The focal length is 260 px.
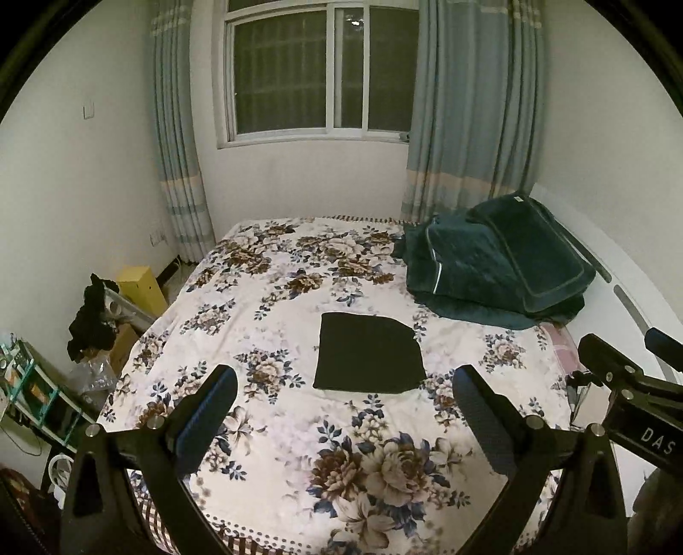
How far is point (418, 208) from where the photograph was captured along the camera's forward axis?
5.126 feet

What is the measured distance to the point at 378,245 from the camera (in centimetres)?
128.9

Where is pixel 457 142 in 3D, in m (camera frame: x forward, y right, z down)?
(1.305, 0.683, -0.879)

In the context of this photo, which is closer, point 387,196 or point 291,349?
point 291,349

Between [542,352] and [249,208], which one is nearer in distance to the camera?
[542,352]

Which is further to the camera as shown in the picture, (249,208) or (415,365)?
(249,208)

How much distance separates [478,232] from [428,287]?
0.347m

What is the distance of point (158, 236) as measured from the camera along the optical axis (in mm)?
1723

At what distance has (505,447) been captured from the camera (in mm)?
65

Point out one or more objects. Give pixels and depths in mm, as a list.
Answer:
- black folded garment [369, 353]: 804 mm
- floral bedspread [273, 431]: 595 mm

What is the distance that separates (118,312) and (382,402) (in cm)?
147.5

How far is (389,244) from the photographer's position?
128.9 cm

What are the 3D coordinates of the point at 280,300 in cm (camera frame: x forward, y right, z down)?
(98.9, -24.4, 4.6)

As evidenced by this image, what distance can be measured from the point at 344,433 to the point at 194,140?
2.008 metres

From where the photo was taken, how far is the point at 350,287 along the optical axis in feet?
3.438

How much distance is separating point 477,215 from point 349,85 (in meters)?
1.148

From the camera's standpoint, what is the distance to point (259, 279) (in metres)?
1.086

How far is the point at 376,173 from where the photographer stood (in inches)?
60.91
